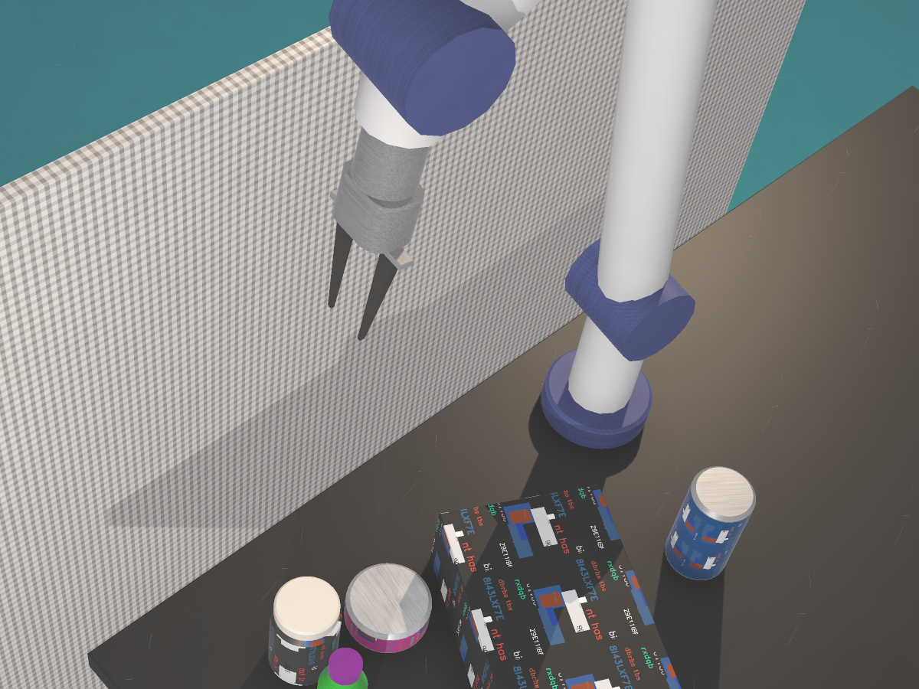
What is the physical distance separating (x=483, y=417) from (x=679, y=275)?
0.34m

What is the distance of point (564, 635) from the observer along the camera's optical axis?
1.42 m

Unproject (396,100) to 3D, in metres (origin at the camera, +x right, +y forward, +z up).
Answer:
(-0.043, 1.030, 0.166)

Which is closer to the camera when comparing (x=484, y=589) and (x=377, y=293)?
(x=377, y=293)

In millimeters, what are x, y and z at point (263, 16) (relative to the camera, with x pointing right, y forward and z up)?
(-392, 3016, 655)

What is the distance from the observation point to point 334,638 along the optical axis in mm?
1397

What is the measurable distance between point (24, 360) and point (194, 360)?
0.25 meters

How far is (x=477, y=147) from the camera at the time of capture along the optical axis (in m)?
1.79

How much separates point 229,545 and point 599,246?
0.75m

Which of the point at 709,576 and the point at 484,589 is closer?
the point at 484,589

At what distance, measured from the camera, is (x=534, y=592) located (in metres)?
1.44

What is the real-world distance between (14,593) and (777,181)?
3.528ft

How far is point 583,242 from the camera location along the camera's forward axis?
2203 millimetres

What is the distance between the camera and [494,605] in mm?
1430

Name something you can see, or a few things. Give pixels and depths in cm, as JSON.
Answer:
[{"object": "can", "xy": [387, 608], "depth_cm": 147.0}]

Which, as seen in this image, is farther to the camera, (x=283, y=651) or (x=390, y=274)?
(x=283, y=651)

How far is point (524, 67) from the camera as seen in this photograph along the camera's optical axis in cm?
174.8

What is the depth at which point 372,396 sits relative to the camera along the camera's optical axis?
2.03 meters
